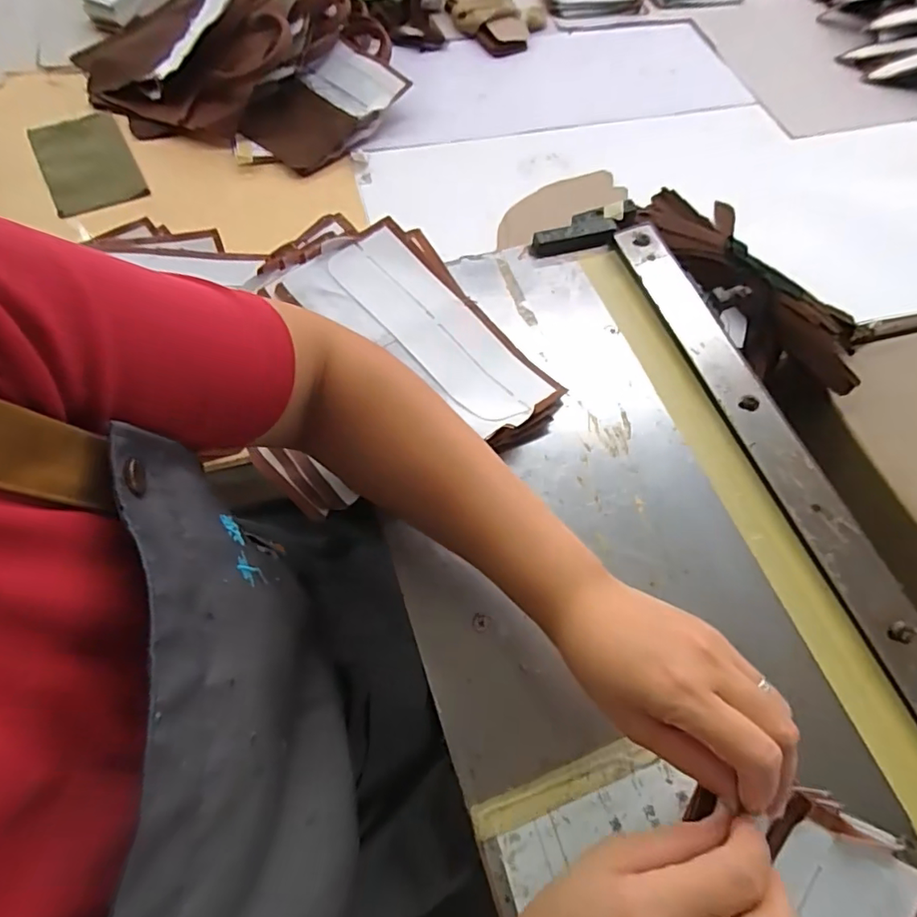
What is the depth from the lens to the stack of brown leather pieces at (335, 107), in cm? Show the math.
Opposite edges: (270, 157), (389, 66)
True span parallel to the image plane: about 21.1 cm
Span in pixels = sqrt((389 - 270)^2 + (157 - 66)^2) = 150 px
Focal length: about 550 px
Depth = focal length * true span / span in pixels = 550 * 21.1 / 150 = 77.4 cm
